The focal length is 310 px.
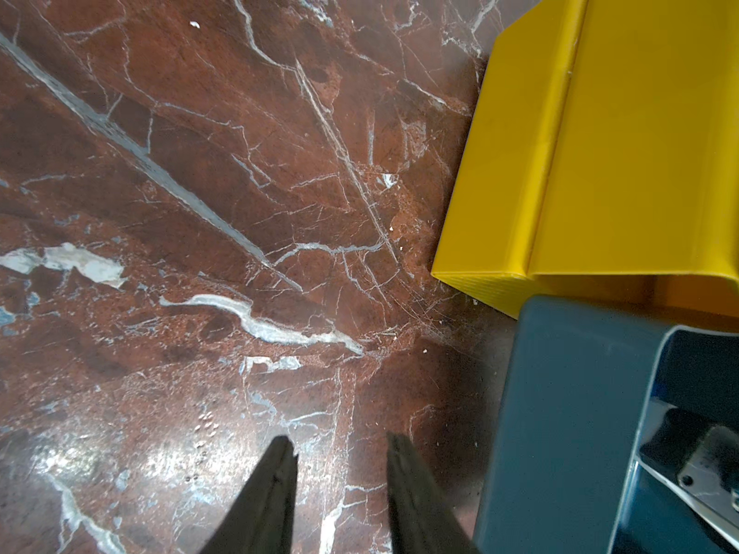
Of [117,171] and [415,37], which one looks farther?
[415,37]

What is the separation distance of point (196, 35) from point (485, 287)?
22.7 cm

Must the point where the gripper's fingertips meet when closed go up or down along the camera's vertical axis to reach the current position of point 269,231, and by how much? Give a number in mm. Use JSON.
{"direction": "up", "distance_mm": 75}

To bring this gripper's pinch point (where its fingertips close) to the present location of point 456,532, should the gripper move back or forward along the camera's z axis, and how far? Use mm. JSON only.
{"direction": "back", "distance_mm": 33}

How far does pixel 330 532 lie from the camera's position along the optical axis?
203 mm

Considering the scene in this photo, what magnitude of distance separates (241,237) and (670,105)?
210mm

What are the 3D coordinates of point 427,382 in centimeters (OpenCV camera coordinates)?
(4.3, 7.7, 24.6)

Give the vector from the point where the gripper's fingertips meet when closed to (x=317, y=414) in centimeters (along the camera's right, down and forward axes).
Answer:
(-2.5, 3.3, 10.3)

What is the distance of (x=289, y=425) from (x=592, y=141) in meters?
0.223

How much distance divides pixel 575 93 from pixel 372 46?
0.130 m

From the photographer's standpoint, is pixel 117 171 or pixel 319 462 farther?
pixel 319 462

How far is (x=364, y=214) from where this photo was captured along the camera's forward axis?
216 mm

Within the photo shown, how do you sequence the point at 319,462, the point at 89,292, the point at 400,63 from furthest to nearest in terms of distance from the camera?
the point at 400,63 → the point at 319,462 → the point at 89,292

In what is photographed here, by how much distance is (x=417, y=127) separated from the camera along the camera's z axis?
241mm

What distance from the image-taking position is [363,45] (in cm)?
21.5

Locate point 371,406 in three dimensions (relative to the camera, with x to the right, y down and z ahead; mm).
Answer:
(0, 85, 219)

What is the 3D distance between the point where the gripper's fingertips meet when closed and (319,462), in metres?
0.123

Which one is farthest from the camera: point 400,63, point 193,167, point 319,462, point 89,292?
point 400,63

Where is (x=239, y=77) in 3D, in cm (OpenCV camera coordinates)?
(-7.5, -10.7, 17.1)

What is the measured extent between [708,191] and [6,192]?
0.924 ft

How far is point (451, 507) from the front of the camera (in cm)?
26.1

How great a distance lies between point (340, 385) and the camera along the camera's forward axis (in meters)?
0.206

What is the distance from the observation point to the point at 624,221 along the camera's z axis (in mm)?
147

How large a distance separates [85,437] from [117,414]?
0.048 feet

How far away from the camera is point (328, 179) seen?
0.659 ft

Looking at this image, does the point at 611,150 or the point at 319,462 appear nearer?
the point at 611,150

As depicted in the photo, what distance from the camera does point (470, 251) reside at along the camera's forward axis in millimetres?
211
